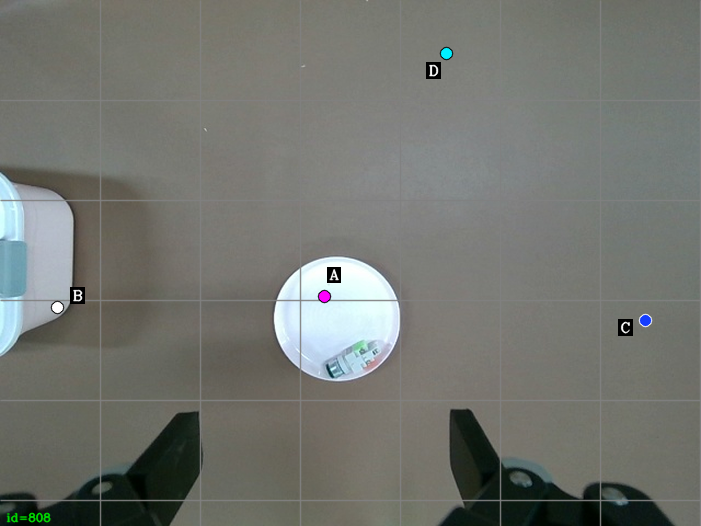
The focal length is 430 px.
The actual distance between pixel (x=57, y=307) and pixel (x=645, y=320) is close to 86 cm.
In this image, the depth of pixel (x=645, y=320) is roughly 63 cm.
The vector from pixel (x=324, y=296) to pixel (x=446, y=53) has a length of 39 cm.
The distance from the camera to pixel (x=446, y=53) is 59 cm.
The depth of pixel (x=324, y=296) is 63 cm.
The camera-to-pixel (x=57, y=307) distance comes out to 60 cm.
